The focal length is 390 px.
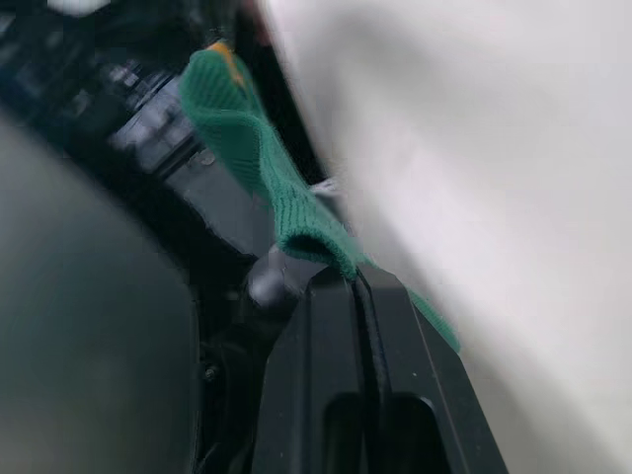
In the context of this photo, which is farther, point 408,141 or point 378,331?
point 408,141

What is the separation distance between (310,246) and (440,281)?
0.099m

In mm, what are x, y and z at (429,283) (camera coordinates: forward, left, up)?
(170, -51, -21)

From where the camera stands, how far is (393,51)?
0.264m

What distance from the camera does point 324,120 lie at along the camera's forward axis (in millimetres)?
270

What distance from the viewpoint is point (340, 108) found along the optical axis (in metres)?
0.267

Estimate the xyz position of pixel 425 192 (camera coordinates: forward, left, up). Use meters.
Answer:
(0.195, -0.056, 0.023)

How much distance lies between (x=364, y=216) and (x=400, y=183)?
0.085 feet

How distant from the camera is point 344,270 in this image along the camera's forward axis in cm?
8.0

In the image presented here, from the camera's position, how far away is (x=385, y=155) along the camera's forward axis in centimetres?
22.2

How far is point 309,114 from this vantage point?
0.927ft

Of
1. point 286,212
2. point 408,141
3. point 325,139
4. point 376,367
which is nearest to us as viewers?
point 376,367

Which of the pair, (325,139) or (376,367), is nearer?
(376,367)

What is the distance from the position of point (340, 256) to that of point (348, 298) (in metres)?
0.015

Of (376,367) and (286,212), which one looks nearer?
(376,367)

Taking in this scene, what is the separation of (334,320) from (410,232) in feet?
0.432

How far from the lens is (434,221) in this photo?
184 mm

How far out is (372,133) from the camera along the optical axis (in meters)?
0.237

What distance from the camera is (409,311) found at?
0.069 metres

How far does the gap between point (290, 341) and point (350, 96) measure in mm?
235

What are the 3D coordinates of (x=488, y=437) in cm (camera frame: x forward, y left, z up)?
(5.6, -2.5, -2.9)

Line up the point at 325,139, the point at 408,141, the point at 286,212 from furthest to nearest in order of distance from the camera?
1. the point at 325,139
2. the point at 408,141
3. the point at 286,212

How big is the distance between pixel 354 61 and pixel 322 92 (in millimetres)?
32
